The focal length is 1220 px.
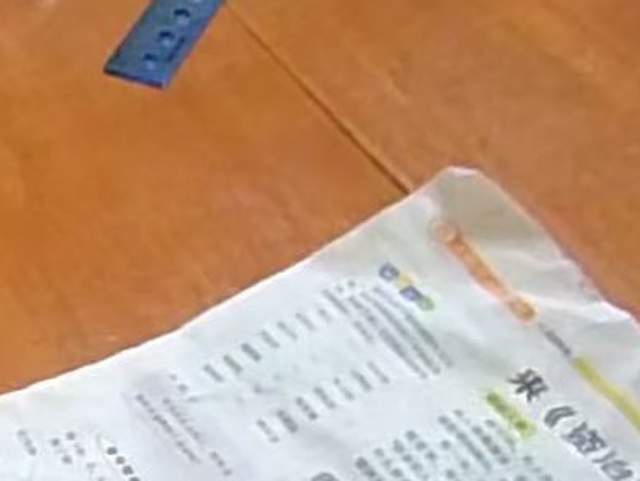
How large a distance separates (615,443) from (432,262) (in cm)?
8.6

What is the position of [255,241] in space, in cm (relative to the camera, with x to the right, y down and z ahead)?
(-2.5, 0.0, 48.2)

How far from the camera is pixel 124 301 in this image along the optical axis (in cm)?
44.5

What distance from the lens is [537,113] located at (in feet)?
1.854

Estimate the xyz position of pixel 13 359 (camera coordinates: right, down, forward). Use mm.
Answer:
(-105, 41, 415)

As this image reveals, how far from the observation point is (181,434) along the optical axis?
399 mm

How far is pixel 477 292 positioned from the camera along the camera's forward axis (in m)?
0.459

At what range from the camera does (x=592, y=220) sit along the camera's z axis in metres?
0.521

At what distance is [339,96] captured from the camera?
0.563m

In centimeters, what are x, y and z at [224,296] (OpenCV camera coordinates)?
(-3.5, 2.0, 44.9)

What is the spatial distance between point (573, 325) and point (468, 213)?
5.4cm

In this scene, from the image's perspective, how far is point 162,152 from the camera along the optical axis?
519 mm

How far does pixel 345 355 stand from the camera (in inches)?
16.87

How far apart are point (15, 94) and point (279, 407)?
0.691 feet

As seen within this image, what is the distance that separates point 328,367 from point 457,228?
8.2cm

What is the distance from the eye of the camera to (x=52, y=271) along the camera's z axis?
45.2cm
